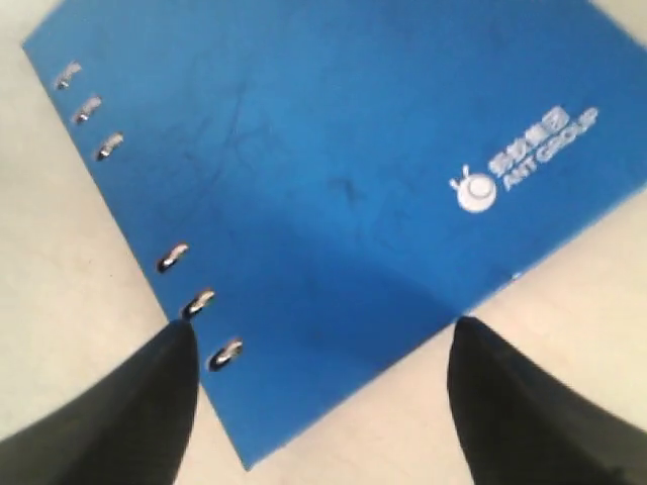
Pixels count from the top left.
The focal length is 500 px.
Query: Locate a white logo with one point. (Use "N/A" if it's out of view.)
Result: (474, 191)
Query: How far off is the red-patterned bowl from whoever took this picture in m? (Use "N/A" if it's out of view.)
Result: N/A
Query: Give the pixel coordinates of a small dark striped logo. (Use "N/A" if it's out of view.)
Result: N/A
